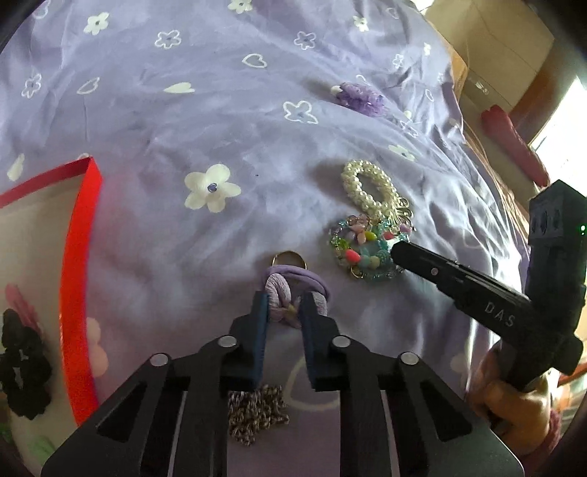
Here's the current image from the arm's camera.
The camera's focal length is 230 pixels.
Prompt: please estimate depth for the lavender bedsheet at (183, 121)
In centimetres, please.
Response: 17.5 centimetres.

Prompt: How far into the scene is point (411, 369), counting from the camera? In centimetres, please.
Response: 5.8 centimetres.

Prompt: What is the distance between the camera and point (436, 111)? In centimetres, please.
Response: 44.8 centimetres.

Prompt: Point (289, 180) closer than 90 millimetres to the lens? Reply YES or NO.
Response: NO.

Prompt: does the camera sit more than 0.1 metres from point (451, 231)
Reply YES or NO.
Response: YES.

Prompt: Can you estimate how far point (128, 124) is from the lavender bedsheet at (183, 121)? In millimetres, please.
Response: 59 millimetres.

